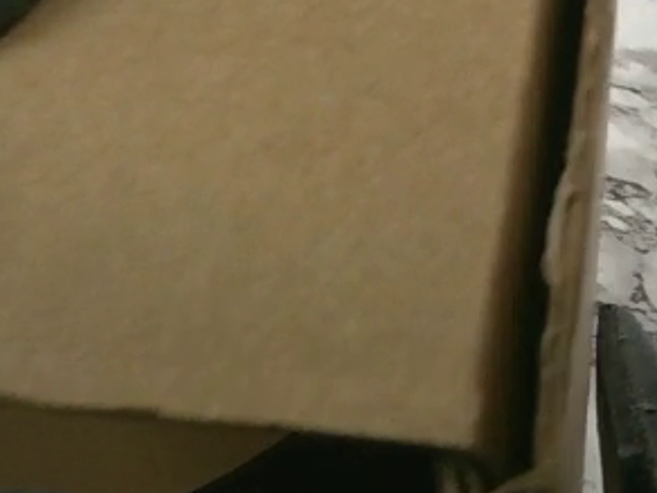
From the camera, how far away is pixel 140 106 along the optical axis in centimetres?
6.0

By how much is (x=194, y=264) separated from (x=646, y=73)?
0.864 ft

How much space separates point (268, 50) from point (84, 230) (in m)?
0.014

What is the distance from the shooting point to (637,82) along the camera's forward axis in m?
0.289

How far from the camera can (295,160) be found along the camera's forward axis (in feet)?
0.184

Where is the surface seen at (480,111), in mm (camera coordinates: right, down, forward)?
(9, -8, 55)

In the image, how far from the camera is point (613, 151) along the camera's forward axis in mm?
275

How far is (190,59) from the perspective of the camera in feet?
0.197

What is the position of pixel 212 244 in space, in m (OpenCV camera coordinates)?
(-0.006, 0.000, 0.055)

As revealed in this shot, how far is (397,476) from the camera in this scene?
0.085 m

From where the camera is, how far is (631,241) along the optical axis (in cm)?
25.6

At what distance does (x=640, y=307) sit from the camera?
24.4 cm

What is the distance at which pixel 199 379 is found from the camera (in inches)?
2.11

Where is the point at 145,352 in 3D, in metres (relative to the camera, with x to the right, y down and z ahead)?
(-0.009, 0.005, 0.055)

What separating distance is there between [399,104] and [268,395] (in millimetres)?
17
